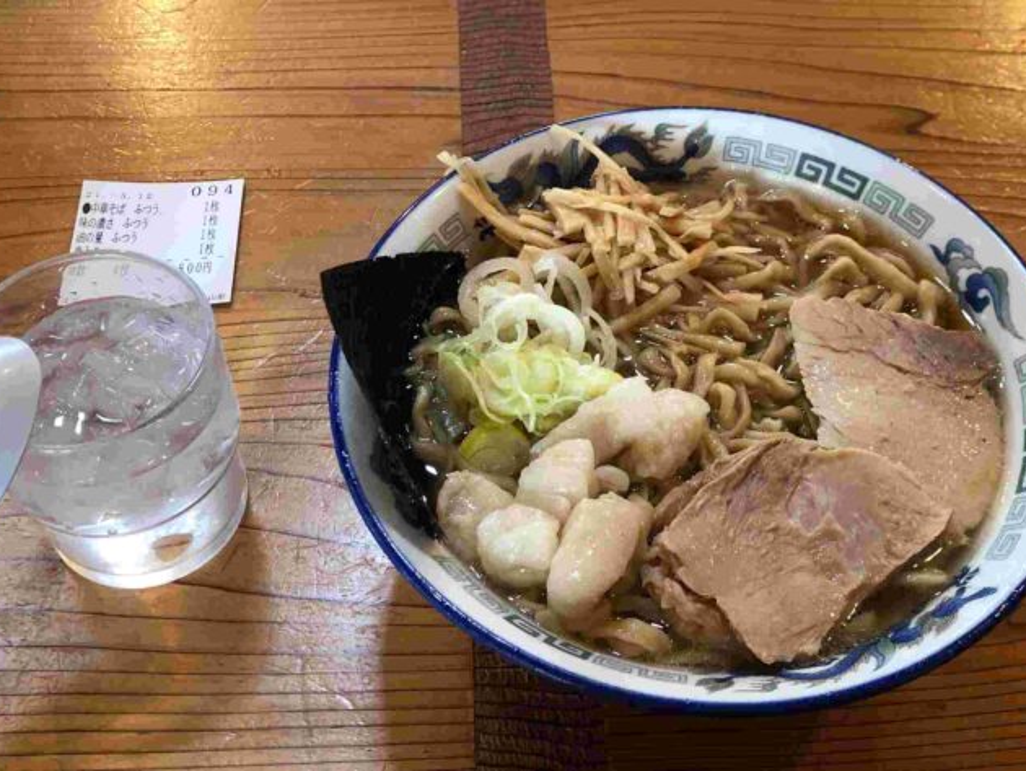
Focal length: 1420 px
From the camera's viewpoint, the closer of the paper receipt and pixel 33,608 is pixel 33,608.
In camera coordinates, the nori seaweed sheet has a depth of four hundred one millimetres.
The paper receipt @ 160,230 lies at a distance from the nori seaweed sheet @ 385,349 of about one hundred twenty-four millimetres.
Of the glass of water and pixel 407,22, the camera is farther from pixel 407,22.
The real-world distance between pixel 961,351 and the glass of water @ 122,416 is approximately two hundred thirty-five millimetres.
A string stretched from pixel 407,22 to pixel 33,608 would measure two hundred sixty-eight millimetres.
